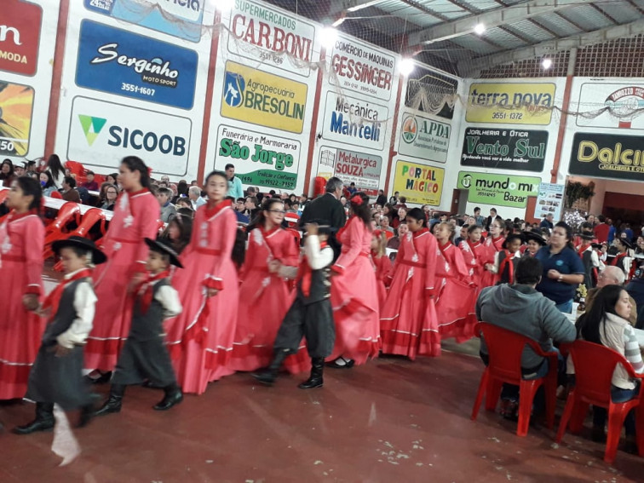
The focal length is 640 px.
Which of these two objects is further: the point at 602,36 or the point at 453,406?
the point at 602,36

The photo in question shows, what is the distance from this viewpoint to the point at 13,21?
435 inches

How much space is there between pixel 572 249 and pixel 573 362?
54.5 inches

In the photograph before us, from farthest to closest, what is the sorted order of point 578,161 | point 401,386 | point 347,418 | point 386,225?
point 578,161 → point 386,225 → point 401,386 → point 347,418

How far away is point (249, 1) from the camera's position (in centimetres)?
1431

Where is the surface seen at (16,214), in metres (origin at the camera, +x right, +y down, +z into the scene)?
(-1.71, -0.15, 3.58)

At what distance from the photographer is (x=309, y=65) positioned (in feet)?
48.9

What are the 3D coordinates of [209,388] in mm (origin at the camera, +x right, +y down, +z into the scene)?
(-774, 1011, 4379)

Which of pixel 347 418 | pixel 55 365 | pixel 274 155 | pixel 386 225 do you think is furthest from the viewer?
pixel 274 155

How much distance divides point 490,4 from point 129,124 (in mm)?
9795

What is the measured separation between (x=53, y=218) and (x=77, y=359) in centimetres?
588

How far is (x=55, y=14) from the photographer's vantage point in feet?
38.1

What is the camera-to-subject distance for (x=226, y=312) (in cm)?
439

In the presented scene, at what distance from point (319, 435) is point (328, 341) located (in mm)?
911

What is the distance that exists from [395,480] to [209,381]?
162 cm

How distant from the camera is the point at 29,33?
11.3m

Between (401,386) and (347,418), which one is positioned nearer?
(347,418)

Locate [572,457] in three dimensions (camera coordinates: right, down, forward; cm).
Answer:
(157, 135, 400)

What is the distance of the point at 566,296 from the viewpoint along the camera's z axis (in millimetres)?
5129

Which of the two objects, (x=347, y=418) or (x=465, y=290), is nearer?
(x=347, y=418)

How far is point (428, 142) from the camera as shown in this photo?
806 inches

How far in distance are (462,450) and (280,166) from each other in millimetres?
12745

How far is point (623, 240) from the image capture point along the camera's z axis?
980cm
